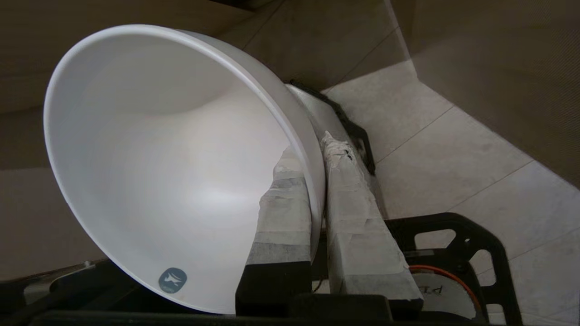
(1) Estimate depth: the dish at (172, 158).
Solution: 15.5 centimetres
(2) How much deeper does the surface at (541, 185) sit in the image than the surface at (105, 221)?
Solution: 90.7 centimetres
(3) Let me know the depth of the surface at (227, 294).
Solution: 14.0 centimetres
(4) Quick check: how far is the surface at (541, 185) from the dish at (172, 158)?
Solution: 132.2 centimetres
(5) How much distance lies between the surface at (227, 294) and the surface at (541, 237), point to point?
Solution: 142.2 centimetres
(6) Can you tell how far the surface at (305, 80) is from the camera?
Solution: 106.5 centimetres
(7) Estimate the camera's range to the surface at (402, 138).
Solution: 108.3 centimetres
